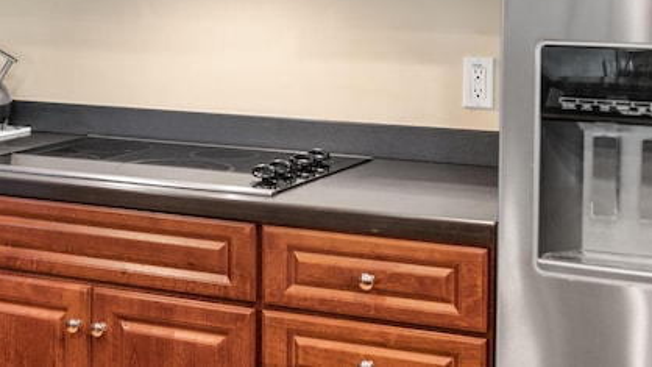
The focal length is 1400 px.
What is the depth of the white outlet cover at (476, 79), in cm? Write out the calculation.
Edge pixels: (478, 56), (478, 109)
Physical size ≈ 11.7 cm
Size in pixels = 109 - 56 = 53 px
Depth = focal length * physical size / size in pixels = 1400 * 11.7 / 53 = 309.1 cm
